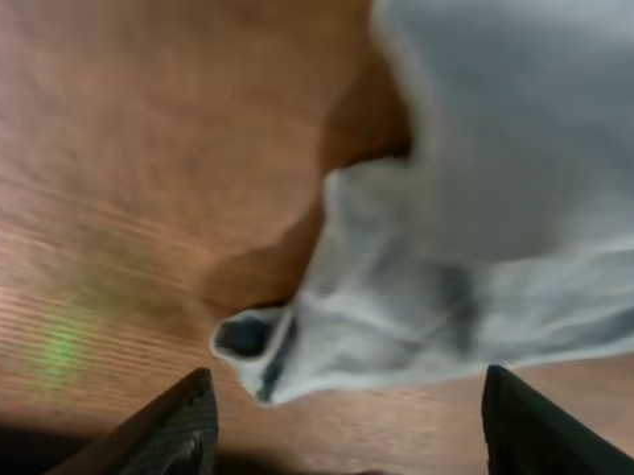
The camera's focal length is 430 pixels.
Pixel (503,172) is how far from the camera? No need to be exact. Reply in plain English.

In this image, the depth of pixel (503,172) is roughly 78mm.

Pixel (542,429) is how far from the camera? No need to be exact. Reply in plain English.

Relative to the camera, pixel (542,429) sits at a depth of 64mm.

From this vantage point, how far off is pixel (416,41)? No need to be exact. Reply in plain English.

Looking through the camera, pixel (416,41) is about 65mm away.

